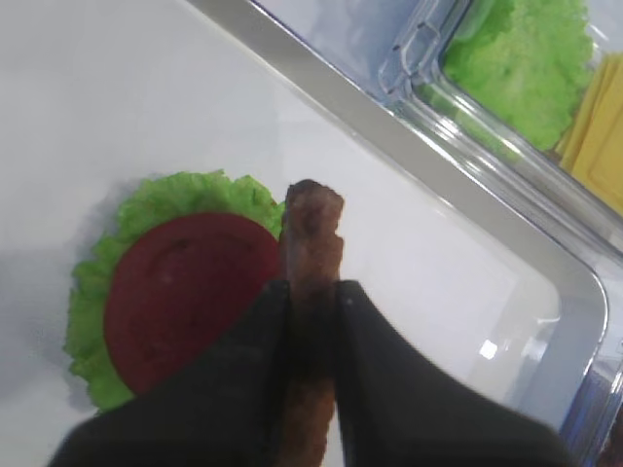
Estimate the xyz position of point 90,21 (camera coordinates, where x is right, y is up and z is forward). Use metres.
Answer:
(-0.102, 0.090, 0.219)

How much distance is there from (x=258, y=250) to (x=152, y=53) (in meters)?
0.108

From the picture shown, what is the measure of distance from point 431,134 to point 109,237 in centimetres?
15.3

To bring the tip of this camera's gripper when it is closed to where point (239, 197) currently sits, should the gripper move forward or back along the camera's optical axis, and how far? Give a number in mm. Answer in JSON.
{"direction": "forward", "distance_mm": 90}

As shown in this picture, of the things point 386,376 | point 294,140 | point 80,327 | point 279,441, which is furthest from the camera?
point 294,140

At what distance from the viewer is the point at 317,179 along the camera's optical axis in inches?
9.73

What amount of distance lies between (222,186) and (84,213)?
6.3 cm

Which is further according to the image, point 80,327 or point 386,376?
point 80,327

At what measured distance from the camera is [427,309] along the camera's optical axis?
0.262 meters

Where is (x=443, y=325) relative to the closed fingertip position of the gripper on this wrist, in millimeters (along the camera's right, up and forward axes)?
(72, -26, 145)

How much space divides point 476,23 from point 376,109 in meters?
0.061

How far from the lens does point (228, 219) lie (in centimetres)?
20.2

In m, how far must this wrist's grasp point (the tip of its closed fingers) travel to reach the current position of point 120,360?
0.095

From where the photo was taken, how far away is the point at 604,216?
222 millimetres

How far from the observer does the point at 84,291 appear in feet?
0.605

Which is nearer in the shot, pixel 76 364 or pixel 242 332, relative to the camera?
pixel 242 332

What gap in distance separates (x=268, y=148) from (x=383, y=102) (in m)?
0.061

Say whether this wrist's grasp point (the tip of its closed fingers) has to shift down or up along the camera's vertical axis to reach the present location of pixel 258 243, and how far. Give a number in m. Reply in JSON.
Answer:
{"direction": "up", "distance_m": 0.022}

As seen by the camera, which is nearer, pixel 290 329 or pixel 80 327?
pixel 290 329

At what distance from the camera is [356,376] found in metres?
0.076

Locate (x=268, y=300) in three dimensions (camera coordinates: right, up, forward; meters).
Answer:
(-0.010, -0.018, 0.104)

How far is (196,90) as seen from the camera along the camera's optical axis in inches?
9.09

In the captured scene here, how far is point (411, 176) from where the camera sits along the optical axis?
0.264 metres

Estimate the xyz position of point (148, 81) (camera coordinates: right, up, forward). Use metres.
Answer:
(-0.078, 0.065, 0.224)

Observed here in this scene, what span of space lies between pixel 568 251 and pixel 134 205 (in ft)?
0.742

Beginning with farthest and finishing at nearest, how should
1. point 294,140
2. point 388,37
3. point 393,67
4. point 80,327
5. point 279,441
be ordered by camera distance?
point 388,37 → point 294,140 → point 393,67 → point 80,327 → point 279,441

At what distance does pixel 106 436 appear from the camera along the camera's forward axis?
0.052 metres
